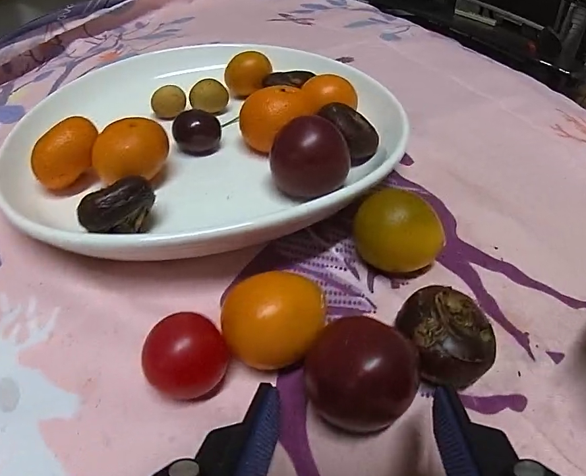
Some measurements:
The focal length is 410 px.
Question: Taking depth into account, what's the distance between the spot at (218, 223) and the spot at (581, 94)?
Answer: 133.9 cm.

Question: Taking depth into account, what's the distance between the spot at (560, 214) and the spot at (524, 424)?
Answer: 15.8 cm.

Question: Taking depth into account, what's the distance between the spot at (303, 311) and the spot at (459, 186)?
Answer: 15.3 cm.

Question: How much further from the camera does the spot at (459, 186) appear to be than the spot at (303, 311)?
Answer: 10.3 cm.

